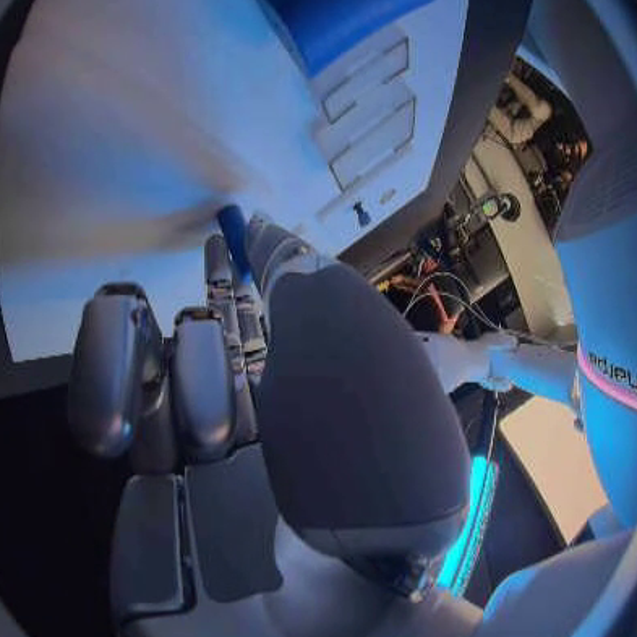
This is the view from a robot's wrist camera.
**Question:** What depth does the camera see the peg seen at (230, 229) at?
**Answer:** Around 4.6 inches.

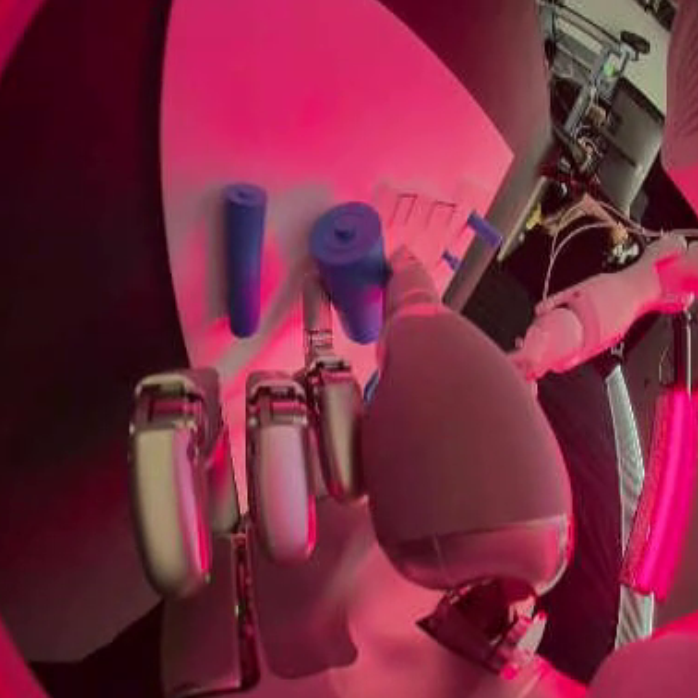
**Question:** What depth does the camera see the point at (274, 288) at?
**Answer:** Around 4.7 inches.

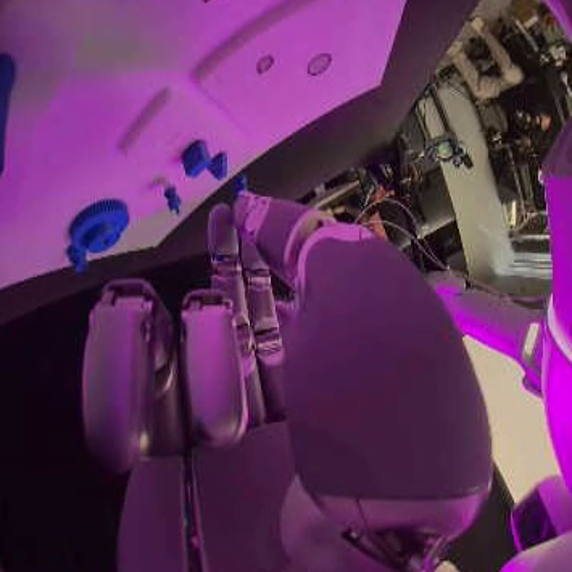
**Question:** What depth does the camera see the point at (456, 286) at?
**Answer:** Around 15.8 inches.

